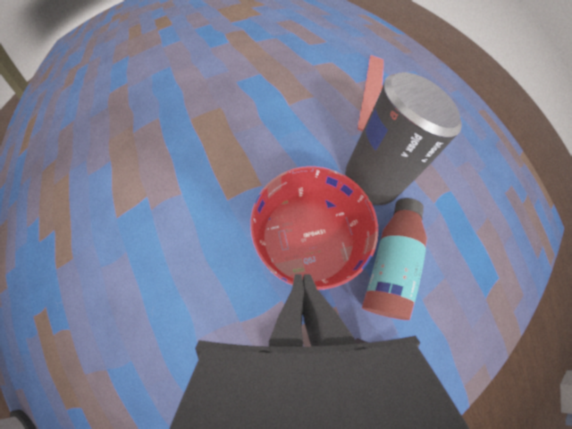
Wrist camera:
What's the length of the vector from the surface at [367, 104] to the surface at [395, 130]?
179 millimetres
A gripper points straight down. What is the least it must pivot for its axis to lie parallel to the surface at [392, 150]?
0°
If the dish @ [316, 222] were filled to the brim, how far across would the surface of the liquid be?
97 millimetres
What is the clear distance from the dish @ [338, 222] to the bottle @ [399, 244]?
13 millimetres
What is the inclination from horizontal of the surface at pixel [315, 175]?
85°
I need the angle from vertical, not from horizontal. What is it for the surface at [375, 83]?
90°
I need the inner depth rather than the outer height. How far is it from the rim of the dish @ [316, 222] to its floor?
38 millimetres
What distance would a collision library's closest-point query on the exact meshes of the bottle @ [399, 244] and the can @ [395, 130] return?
4 millimetres
